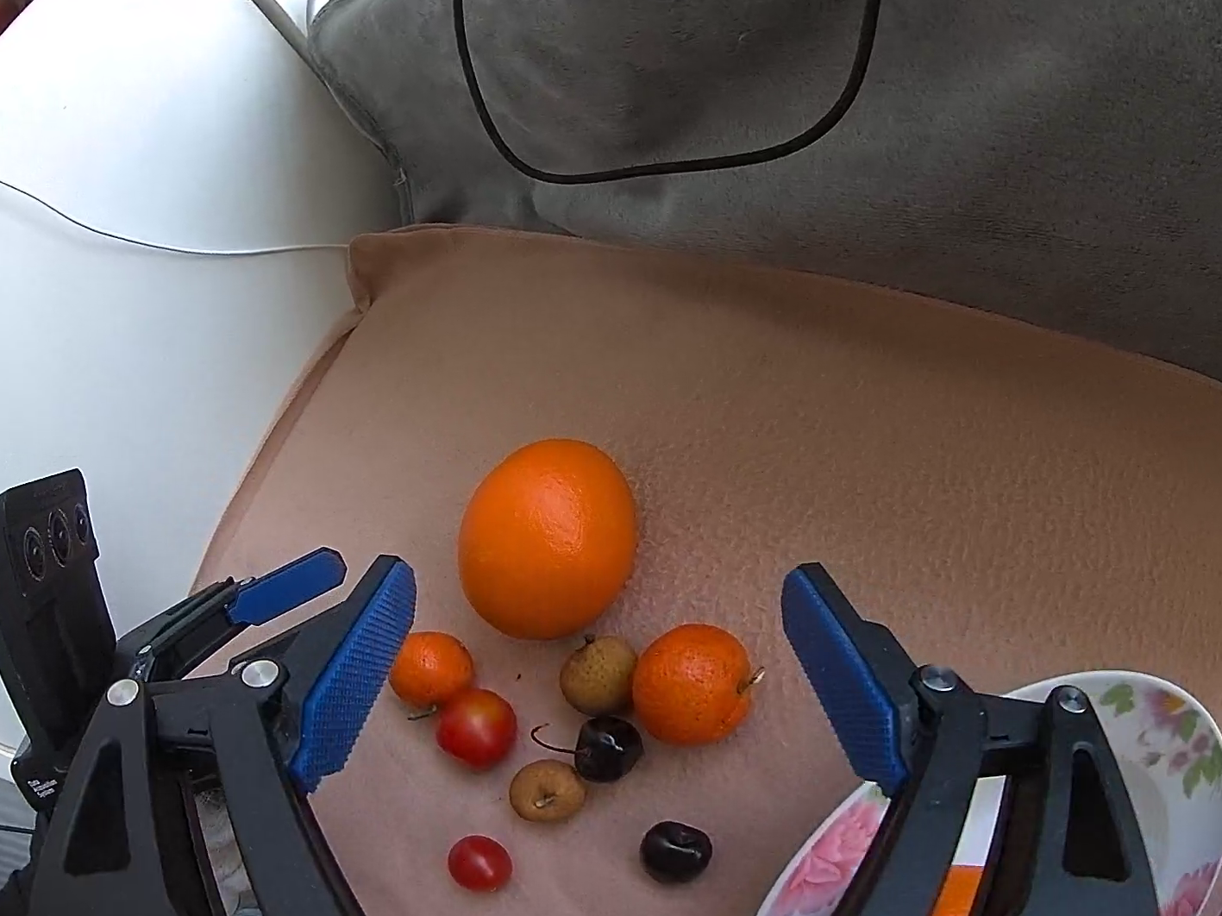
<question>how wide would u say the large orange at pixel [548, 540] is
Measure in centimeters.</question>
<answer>6.4 centimeters.</answer>
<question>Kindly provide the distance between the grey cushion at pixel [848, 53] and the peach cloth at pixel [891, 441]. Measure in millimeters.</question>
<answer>136 millimeters.</answer>
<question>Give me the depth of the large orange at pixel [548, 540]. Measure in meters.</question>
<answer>0.167 meters.</answer>
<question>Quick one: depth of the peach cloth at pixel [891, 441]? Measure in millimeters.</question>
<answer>177 millimeters.</answer>
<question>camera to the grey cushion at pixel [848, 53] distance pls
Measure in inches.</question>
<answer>4.5 inches.</answer>
